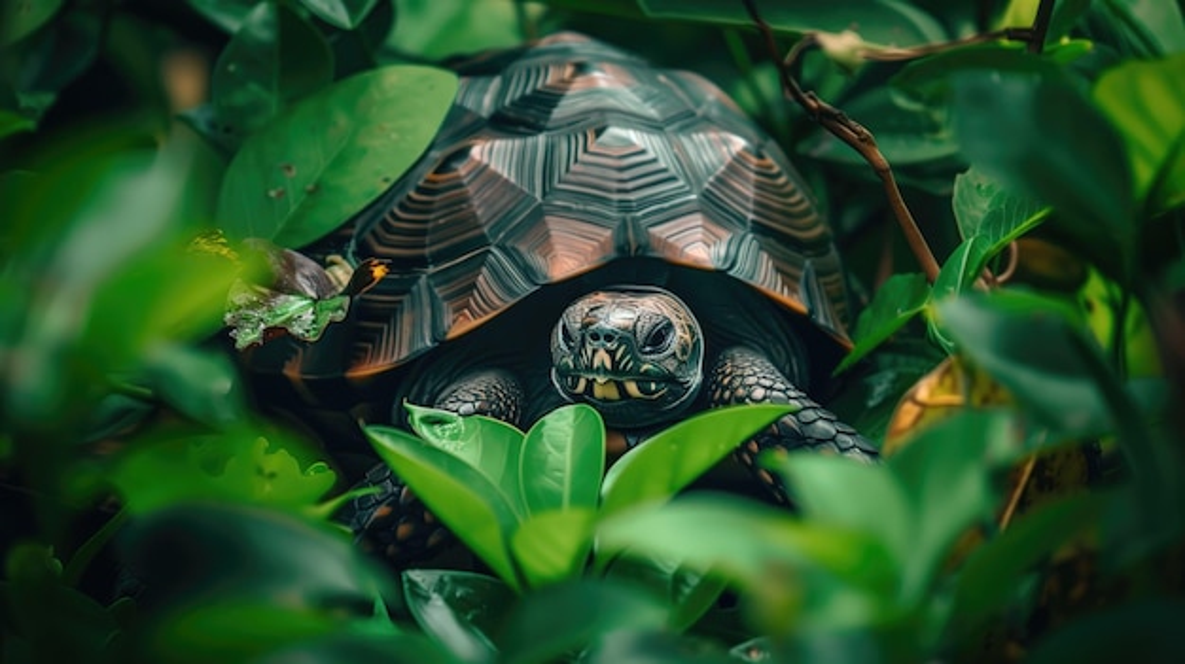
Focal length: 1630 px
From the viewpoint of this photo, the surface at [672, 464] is 39.6 centimeters away.
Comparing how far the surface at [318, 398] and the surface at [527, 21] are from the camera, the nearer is the surface at [318, 398].
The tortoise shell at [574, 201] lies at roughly 55.1 centimeters from the camera.
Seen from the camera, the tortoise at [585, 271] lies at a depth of 53.7 centimeters.
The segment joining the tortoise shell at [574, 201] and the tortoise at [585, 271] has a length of 2.8 centimeters.
